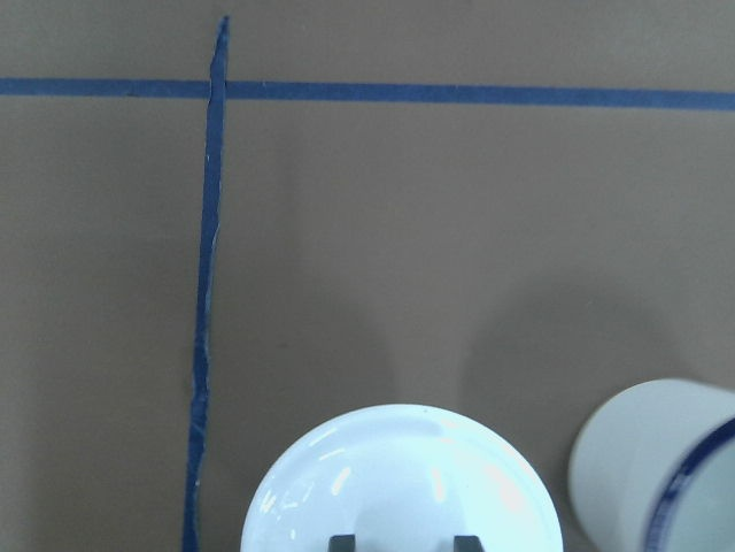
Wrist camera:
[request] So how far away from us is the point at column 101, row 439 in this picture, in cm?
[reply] Depth: 28.4cm.
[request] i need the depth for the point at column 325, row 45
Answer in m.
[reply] I'd say 0.287m.
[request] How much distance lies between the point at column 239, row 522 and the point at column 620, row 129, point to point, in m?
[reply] I'd say 0.288m.
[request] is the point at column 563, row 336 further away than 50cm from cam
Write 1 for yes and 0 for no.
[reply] 0
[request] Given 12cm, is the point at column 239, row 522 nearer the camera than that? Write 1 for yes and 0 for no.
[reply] 0
